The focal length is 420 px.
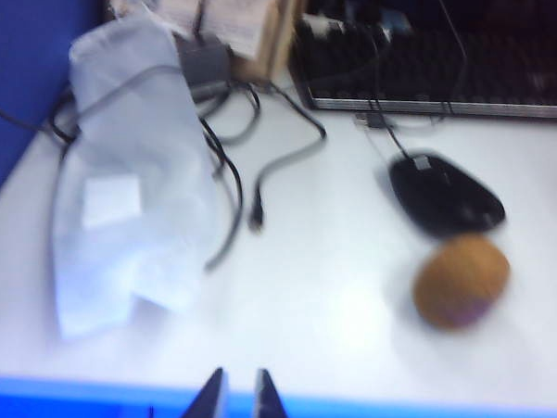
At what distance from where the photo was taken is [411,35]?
542mm

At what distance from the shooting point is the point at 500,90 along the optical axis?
1.644ft

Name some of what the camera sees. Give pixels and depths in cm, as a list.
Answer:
- upside-down mouse (447,194): 34.0 cm

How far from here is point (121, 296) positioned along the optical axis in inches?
8.85

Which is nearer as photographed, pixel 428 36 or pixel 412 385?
pixel 412 385

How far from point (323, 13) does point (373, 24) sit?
6.9cm

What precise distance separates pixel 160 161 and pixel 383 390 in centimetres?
22.2

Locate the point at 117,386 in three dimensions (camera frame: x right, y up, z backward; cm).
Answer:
(-8.9, -9.8, -23.5)

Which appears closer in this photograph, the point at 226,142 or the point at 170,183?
the point at 170,183

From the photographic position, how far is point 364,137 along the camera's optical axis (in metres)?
0.45

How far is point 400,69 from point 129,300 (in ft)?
1.31

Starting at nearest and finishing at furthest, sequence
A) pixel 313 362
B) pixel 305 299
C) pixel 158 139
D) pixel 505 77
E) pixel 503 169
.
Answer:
pixel 313 362 < pixel 305 299 < pixel 158 139 < pixel 503 169 < pixel 505 77

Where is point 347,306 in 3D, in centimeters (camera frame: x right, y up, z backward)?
(4.8, -6.8, -29.4)

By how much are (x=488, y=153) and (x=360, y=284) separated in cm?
26.3

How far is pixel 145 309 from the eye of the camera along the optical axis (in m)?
0.27

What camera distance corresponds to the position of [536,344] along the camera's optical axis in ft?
0.98

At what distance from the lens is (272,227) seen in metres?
0.33

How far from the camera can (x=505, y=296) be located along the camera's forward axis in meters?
0.33
